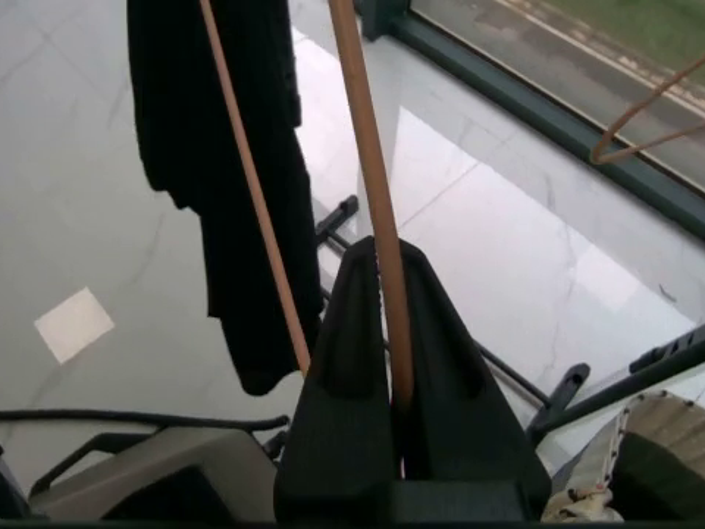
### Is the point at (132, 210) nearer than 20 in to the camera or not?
no

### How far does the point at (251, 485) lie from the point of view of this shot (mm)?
roughly 786 mm

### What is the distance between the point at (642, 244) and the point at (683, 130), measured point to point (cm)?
roughly 30 cm

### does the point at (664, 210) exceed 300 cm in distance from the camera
no

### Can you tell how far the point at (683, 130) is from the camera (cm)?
roughly 121 cm

